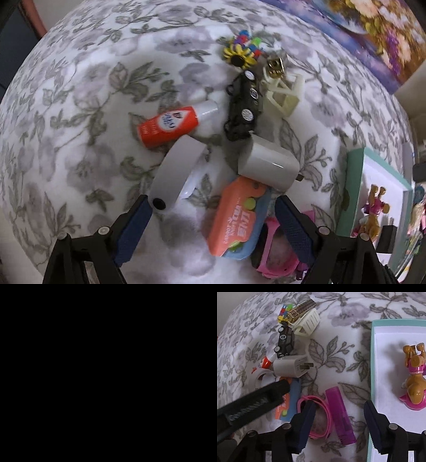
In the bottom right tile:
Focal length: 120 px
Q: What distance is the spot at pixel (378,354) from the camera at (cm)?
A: 15.7 cm
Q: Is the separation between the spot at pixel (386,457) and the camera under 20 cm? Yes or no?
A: yes
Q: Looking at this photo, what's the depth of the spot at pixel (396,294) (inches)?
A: 6.7 in
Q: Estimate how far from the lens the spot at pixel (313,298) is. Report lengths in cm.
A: 24.9 cm
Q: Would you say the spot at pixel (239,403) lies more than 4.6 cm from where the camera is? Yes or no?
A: yes
